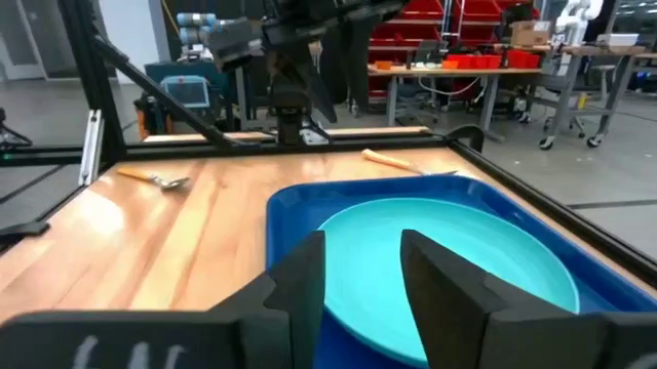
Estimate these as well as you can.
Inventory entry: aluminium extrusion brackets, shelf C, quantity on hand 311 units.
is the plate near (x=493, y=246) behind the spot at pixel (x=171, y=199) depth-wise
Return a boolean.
False

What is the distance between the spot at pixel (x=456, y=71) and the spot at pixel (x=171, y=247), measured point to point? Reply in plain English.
distance from the spot at pixel (x=456, y=71) to the spot at pixel (x=171, y=247) is roughly 3144 mm

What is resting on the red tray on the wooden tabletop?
The tray is blue; it holds a plate.

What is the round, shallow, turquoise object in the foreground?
A plate.

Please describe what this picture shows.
Black gripper fingers are positioned over a turquoise plate on a blue tray, on a wooden table with wooden-handled utensils, in a workshop or laboratory setting.

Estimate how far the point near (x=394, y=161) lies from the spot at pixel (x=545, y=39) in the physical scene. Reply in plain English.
As the crow flies, the spot at pixel (x=545, y=39) to the point near (x=394, y=161) is 3466 mm.

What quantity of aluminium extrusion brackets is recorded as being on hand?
The recorded quantity on hand is 311 units.

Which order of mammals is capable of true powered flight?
Bats (Chiroptera).

